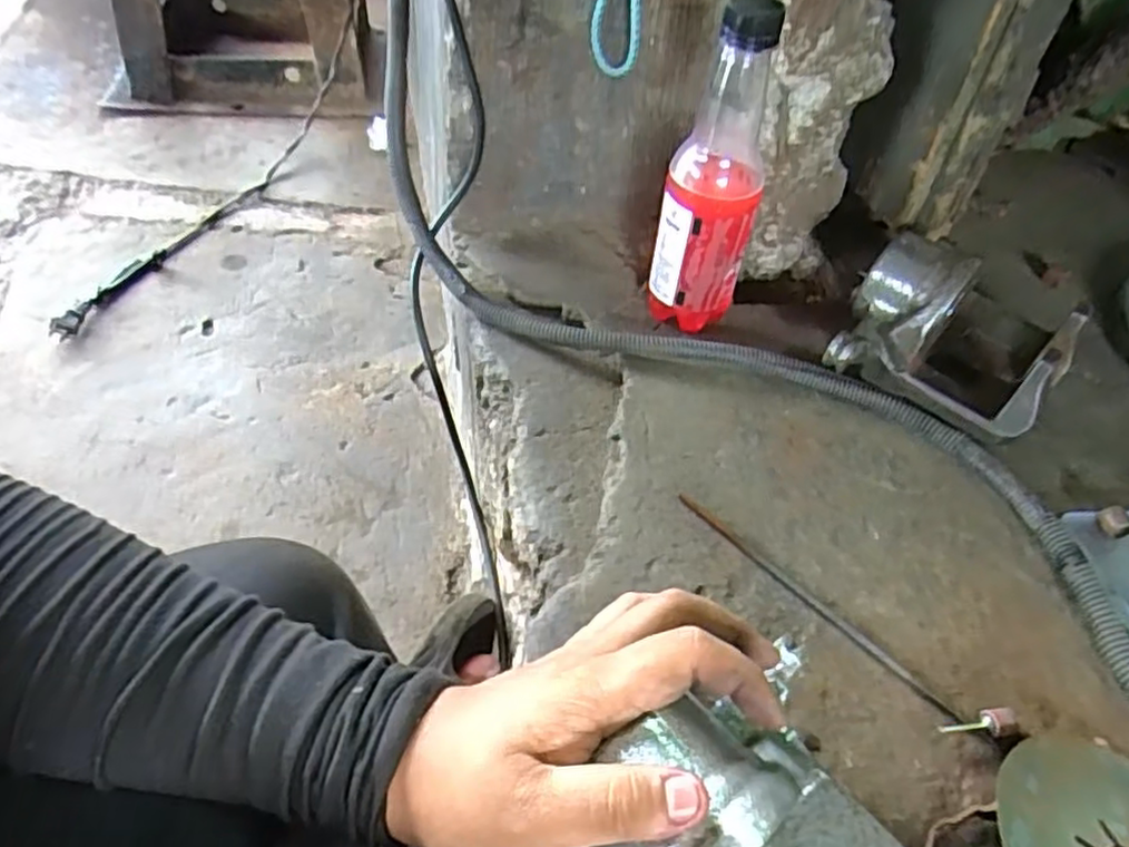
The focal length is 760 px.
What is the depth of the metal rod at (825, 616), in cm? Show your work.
Edge pixels: (678, 496), (963, 722)
Physical size ≈ 18.1 cm
Size in pixels = √((963 - 678)² + (722 - 496)²) = 364 px
Distance = focal length · physical size / size in pixels = 760 · 18.1 / 364 = 37.8 cm
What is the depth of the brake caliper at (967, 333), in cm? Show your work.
Edge pixels: (855, 287), (1059, 382)
Physical size ≈ 13.7 cm
Size in pixels = √((1059 - 855)² + (382 - 287)²) = 225 px
Distance = focal length · physical size / size in pixels = 760 · 13.7 / 225 = 46.3 cm
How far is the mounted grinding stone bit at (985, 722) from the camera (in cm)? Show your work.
Edge pixels: (937, 729), (1016, 720)
Physical size ≈ 3.6 cm
Size in pixels = √((1016 - 937)² + (729 - 720)²) = 80 px
Distance = focal length · physical size / size in pixels = 760 · 3.6 / 80 = 34.2 cm
